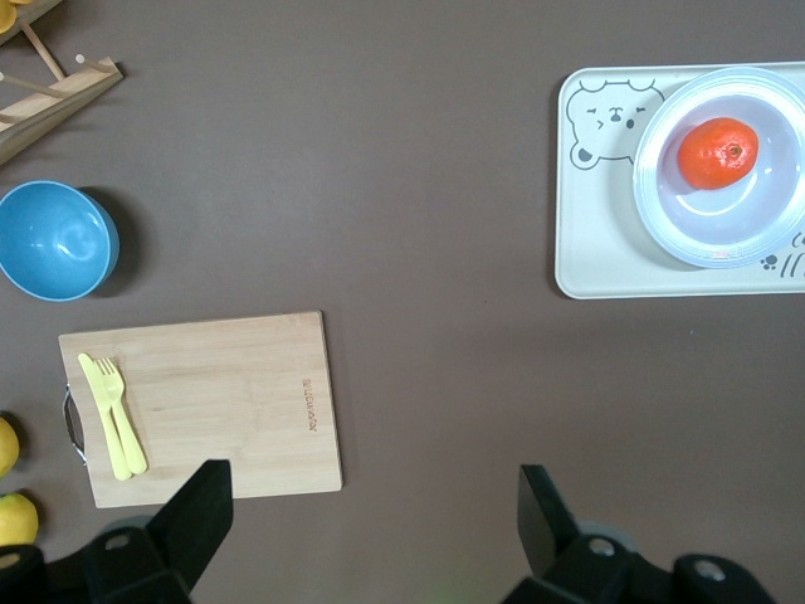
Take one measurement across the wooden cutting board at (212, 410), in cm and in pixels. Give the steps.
Real size ≈ 32.5 cm
Opposite edges: (81, 422), (331, 400)
Size in the image = √((331 − 81)² + (422 − 400)²) = 251 px
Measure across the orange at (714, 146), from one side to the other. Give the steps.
Real size ≈ 7.1 cm
Opposite edges: (704, 124), (732, 181)
Size in the image = √((732 − 704)² + (181 − 124)²) = 64 px
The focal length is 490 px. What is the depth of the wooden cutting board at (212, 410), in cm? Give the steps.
Depth = focal length × real size / size in the image = 490 × 32.5 / 251 = 63.4 cm
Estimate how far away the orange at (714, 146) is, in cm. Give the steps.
Depth = focal length × real size / size in the image = 490 × 7.1 / 64 = 54.4 cm
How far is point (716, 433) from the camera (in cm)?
63.1
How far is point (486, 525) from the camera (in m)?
0.66
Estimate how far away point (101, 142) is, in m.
0.58
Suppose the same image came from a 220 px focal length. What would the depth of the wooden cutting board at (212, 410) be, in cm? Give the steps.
Depth = focal length × real size / size in the image = 220 × 32.5 / 251 = 28.5 cm
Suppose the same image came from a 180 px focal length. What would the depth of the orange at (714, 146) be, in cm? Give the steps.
Depth = focal length × real size / size in the image = 180 × 7.1 / 64 = 20.0 cm
